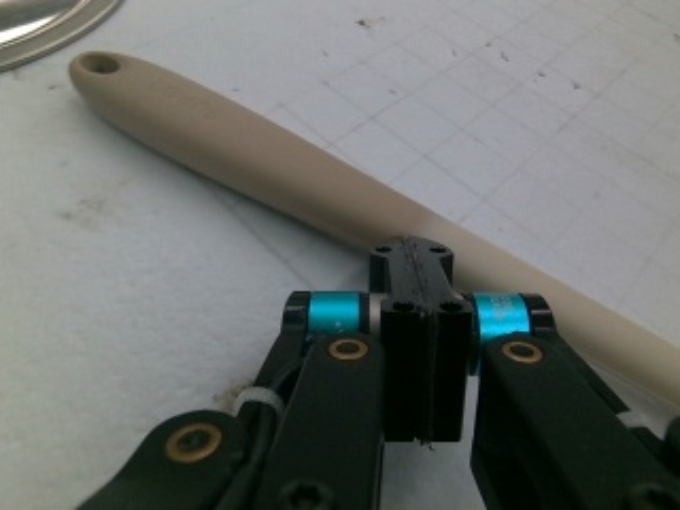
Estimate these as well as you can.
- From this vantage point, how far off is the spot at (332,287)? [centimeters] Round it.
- 11 cm, roughly.
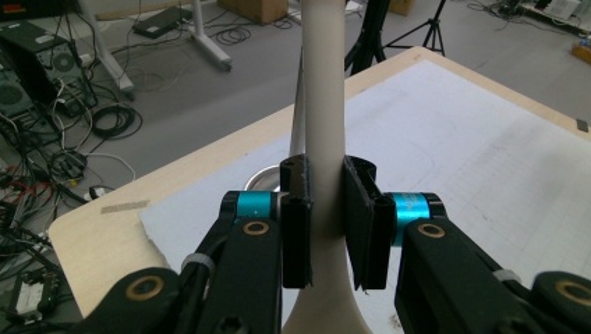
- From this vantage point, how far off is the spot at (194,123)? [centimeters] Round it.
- 153 cm, roughly.
